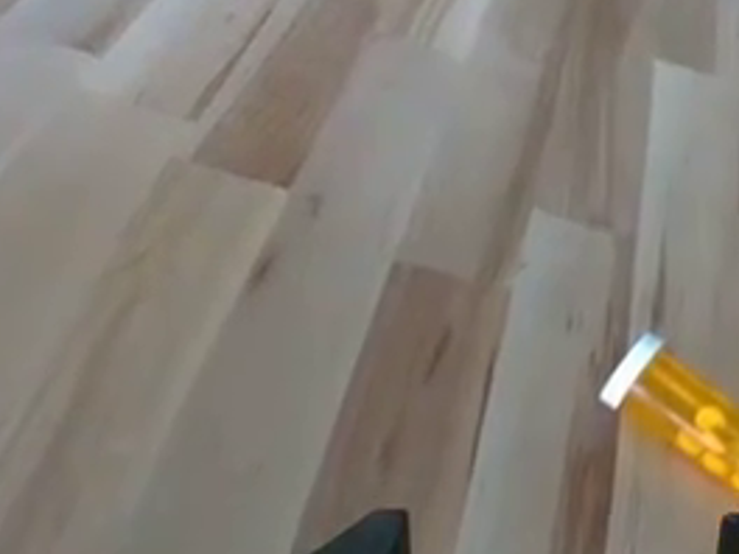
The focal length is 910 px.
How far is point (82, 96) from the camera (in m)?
0.34
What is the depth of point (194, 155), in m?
0.34
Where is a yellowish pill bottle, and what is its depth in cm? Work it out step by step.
Position in the image: (656, 390)
Edge pixels: (681, 452), (721, 394)
Span in the image = √((721 − 681)² + (452 − 394)²) = 70 px
Physical span ≈ 2.3 cm
Distance from the camera = focal length × physical span ÷ span in the image = 910 × 2.3 ÷ 70 = 29.9 cm
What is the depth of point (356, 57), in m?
0.40
